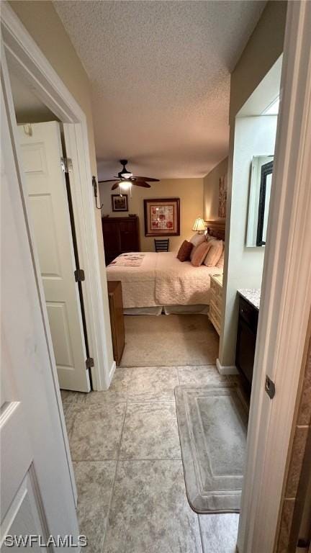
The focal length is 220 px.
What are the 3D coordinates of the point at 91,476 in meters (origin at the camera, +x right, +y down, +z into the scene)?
(-0.38, 1.19, 1.31)

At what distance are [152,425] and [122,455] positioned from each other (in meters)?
0.29

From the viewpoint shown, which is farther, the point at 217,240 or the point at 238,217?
the point at 217,240

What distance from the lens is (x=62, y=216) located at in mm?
1555

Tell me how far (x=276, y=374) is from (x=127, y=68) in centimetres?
198

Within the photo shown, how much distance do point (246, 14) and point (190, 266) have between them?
262 centimetres

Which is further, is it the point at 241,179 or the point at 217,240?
the point at 217,240

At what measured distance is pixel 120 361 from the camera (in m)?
2.36

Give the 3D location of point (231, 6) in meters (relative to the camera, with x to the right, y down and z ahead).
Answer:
(0.37, -1.33, 1.09)

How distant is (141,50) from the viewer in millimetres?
1345

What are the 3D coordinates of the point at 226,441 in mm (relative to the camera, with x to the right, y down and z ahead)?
(481, 1117, 1501)

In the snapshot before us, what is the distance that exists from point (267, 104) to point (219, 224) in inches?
116

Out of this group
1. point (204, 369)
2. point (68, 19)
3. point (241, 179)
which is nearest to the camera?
point (68, 19)

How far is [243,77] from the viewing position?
1.42 metres

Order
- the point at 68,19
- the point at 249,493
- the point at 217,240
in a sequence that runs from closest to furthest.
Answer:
the point at 249,493, the point at 68,19, the point at 217,240

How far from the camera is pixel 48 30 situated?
1022mm

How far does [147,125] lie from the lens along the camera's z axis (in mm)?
2410

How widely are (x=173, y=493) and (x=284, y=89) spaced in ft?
5.88

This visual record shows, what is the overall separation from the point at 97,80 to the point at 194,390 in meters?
2.58

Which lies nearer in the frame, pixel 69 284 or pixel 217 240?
pixel 69 284

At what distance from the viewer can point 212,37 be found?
4.14 ft

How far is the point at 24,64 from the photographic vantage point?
2.89 feet

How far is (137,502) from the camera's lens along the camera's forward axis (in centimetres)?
117
